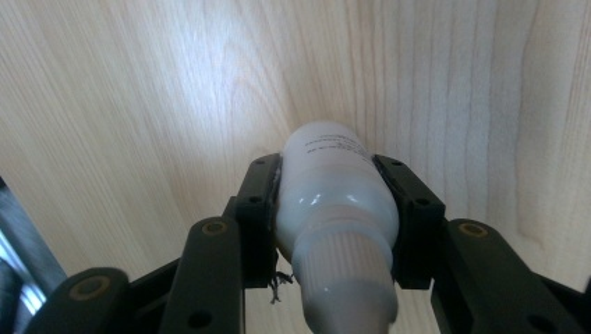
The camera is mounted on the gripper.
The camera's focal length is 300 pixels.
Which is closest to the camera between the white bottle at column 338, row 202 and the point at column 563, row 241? the white bottle at column 338, row 202
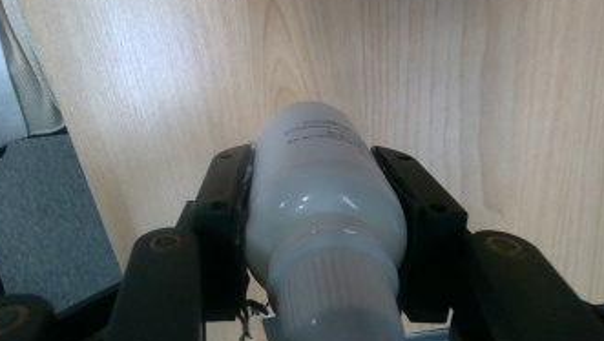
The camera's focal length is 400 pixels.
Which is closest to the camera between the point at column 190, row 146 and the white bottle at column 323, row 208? the white bottle at column 323, row 208
